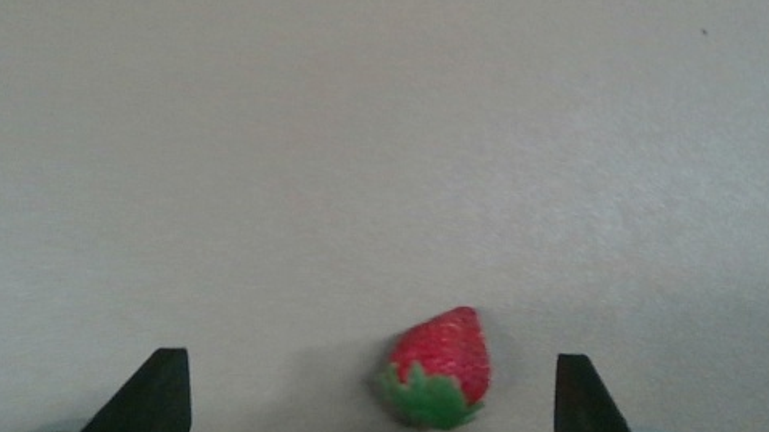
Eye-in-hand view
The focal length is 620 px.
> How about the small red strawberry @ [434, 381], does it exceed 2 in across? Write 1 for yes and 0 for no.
0
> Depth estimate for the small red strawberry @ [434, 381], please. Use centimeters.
16.7 cm.
